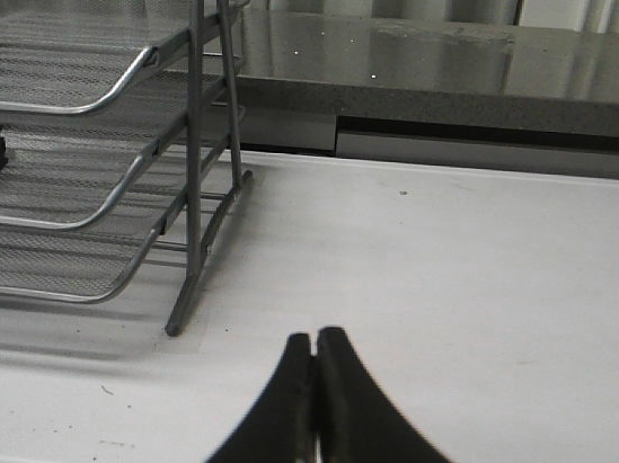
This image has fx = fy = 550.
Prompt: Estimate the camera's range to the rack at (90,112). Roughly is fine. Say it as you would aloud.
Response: Three hundred one millimetres

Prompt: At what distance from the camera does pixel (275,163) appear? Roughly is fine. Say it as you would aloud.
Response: Six hundred fifty-three millimetres

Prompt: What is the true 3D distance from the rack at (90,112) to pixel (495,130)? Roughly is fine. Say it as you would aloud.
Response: Four hundred ninety-three millimetres

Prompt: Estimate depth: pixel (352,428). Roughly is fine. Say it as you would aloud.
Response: Seventy-seven millimetres

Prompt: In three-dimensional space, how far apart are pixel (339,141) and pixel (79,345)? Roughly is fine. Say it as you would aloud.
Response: Four hundred seven millimetres

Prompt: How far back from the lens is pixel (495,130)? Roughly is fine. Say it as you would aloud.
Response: Six hundred fifty-six millimetres

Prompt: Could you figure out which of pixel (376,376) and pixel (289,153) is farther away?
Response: Pixel (289,153)

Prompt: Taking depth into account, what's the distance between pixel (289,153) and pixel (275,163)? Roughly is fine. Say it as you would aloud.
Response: Fifty-two millimetres

